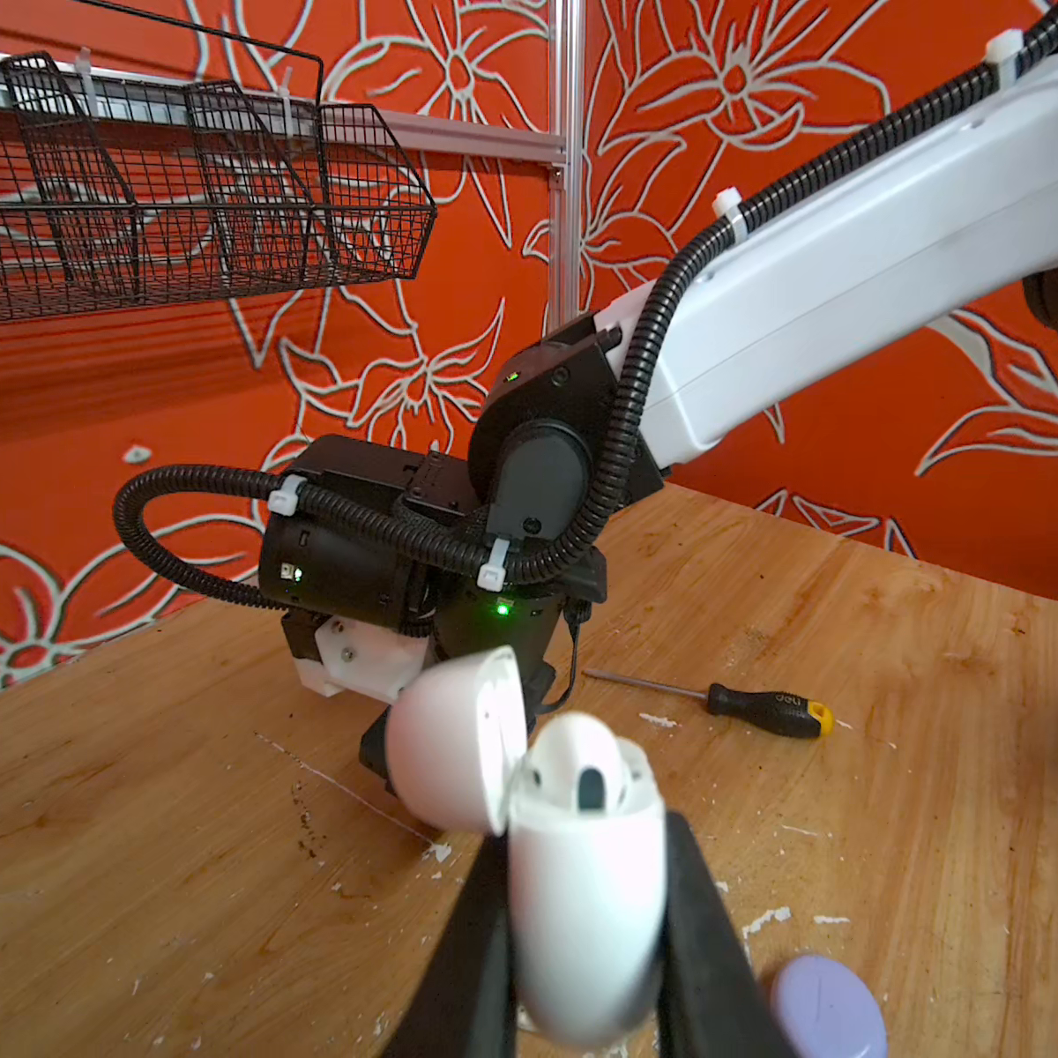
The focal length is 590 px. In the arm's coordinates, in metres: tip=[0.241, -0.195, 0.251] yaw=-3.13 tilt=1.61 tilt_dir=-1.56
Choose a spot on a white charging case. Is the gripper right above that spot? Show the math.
White charging case: pixel (585, 915)
Going straight down, the gripper lands at: (576, 851)
Offset right in the image ≈ 0.001 m
Offset up in the image ≈ -0.021 m
Image right, in the arm's axes = (cos(yaw), sin(yaw)) = (cos(-3.13), sin(-3.13)) = (-1.000, -0.012)
Image up, in the arm's axes = (-sin(yaw), cos(yaw)) = (0.012, -1.000)
Move = offset right * image right + offset up * image up = 0.001 * (-1.000, -0.012) + (-0.021) * (0.012, -1.000) = (-0.001, 0.021) m
New position = tip + move = (0.241, -0.195) + (-0.001, 0.021) = (0.240, -0.174) m
Distance to move = sqrt((-0.001)^2 + 0.021^2) = 0.021 m
Lined up (within 0.02 m)? 0.021 >= 0.02, so no
